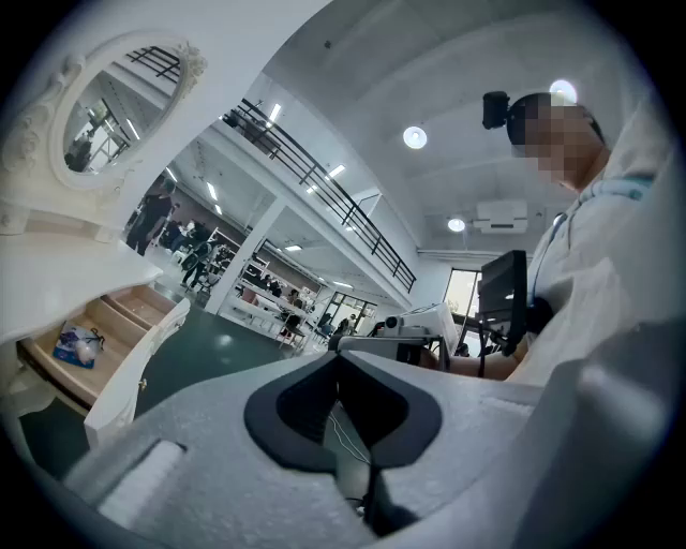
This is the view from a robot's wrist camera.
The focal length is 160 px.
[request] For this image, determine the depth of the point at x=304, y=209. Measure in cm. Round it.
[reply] Approximately 297 centimetres
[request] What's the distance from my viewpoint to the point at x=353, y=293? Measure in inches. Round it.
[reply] Approximately 211 inches
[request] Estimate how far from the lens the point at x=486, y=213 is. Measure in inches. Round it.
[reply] Approximately 130 inches
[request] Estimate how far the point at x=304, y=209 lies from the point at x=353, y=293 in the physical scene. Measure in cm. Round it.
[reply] Approximately 325 centimetres
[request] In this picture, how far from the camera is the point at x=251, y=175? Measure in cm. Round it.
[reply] Approximately 238 centimetres
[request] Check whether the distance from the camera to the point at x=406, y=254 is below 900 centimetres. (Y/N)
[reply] Y
